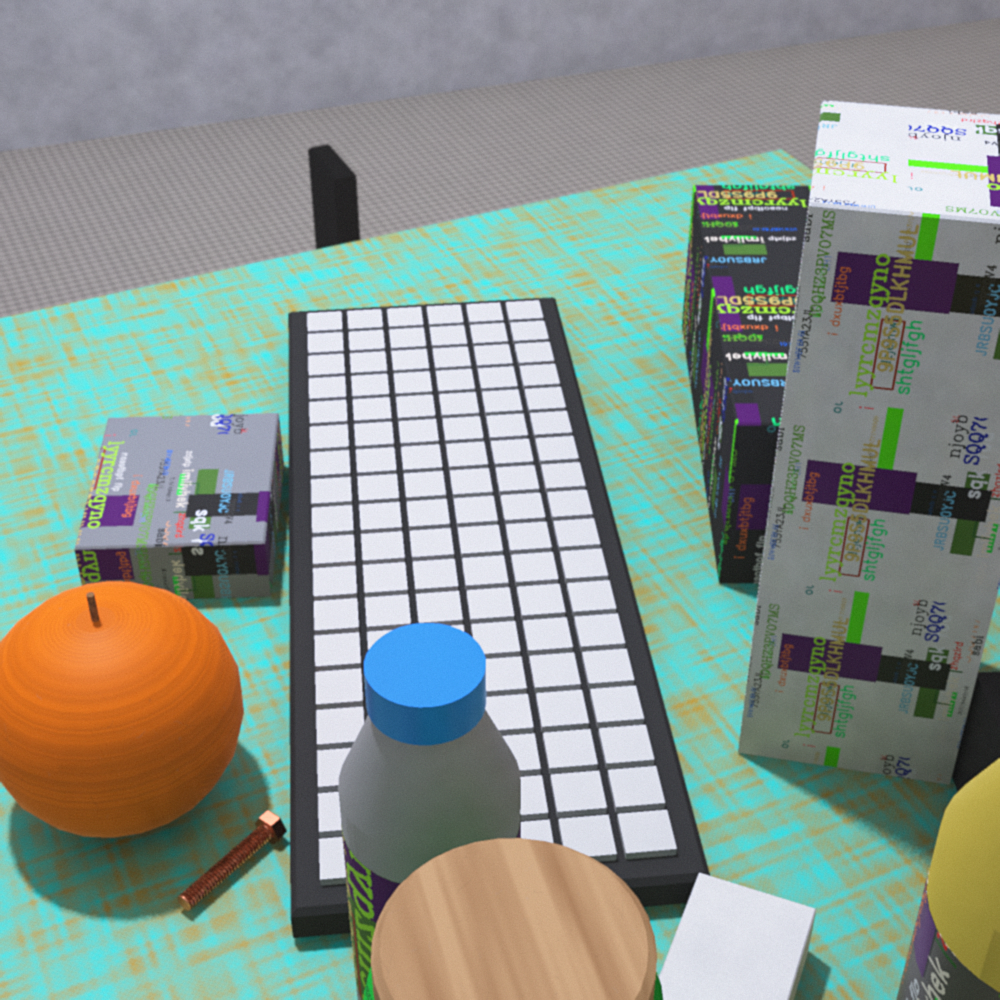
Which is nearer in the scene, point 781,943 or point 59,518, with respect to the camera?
point 781,943

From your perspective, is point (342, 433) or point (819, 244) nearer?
point (819, 244)

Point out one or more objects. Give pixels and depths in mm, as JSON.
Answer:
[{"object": "keyboard", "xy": [487, 546], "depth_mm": 612}, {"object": "box", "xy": [885, 452], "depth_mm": 462}]

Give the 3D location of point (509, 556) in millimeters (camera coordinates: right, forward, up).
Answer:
(4, 612, -22)

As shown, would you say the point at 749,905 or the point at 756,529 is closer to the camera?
the point at 749,905

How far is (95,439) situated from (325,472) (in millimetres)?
118

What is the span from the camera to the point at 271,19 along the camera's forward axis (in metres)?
2.763

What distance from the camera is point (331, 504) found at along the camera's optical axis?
636 millimetres

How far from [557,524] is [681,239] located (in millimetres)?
278

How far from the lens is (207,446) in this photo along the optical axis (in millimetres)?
647

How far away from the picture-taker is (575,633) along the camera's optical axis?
0.577 meters

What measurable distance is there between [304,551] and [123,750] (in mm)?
155

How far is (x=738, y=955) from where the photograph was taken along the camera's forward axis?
458mm

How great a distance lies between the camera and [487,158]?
2.723m

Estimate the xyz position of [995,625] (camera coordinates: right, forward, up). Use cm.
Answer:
(18.9, 60.1, -4.8)

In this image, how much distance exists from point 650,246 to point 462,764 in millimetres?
500

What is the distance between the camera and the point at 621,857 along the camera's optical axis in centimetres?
49.5

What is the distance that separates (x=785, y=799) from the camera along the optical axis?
0.532 metres
